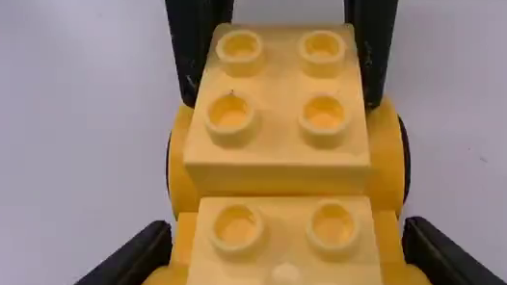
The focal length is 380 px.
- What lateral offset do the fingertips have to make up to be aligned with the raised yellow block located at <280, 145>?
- Left by 0.2 cm
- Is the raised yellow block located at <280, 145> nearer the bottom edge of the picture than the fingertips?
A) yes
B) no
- B
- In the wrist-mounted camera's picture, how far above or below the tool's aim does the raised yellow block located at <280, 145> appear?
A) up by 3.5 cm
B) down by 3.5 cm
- A
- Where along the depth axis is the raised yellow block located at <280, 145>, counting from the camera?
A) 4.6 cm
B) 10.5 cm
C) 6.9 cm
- C
